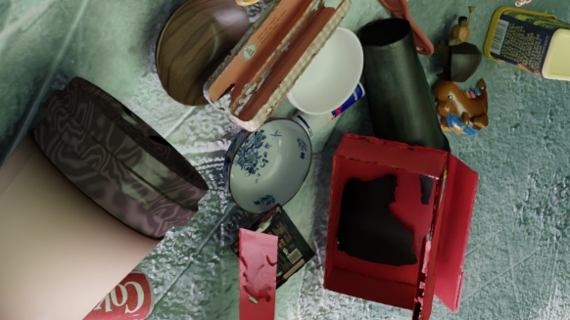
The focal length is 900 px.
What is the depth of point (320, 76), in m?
0.985
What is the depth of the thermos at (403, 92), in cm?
109.8
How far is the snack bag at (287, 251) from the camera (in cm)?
105.7
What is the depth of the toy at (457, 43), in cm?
115.3
